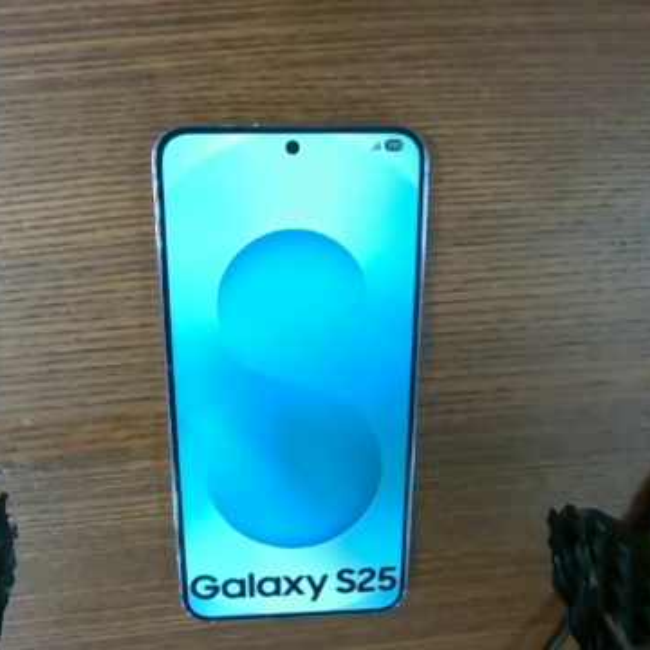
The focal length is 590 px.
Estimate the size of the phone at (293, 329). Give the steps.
Physical span ≈ 14.3 cm
Endpoints: (289, 129), (301, 613)
Span in the image = √((301 - 289)² + (613 - 129)²) = 484 px
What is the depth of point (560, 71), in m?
0.160
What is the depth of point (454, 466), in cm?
18.6
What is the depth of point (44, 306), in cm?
16.2
